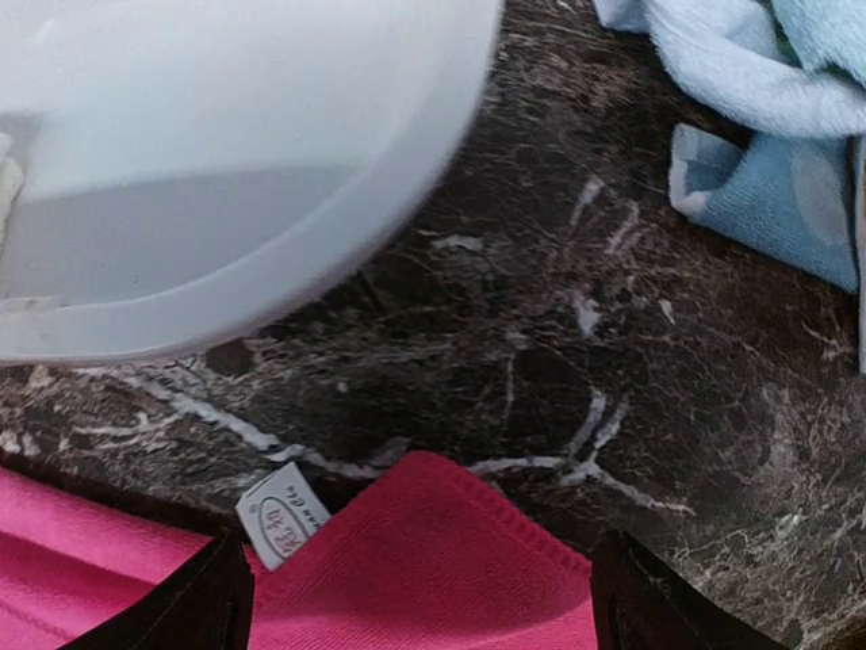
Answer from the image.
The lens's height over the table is 5.4 inches.
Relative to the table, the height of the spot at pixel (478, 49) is 3.2 inches.
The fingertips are 1.5 inches off the table.
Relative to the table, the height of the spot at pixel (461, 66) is 3.2 inches.
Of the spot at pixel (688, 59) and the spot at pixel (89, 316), the spot at pixel (89, 316) is higher.
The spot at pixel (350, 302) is 0.0 inches above the table.
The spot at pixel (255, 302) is 3.2 inches above the table.
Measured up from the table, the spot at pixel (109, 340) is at 3.2 inches.
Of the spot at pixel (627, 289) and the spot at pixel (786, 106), the spot at pixel (786, 106) is higher.
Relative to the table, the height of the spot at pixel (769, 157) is 0.8 inches.
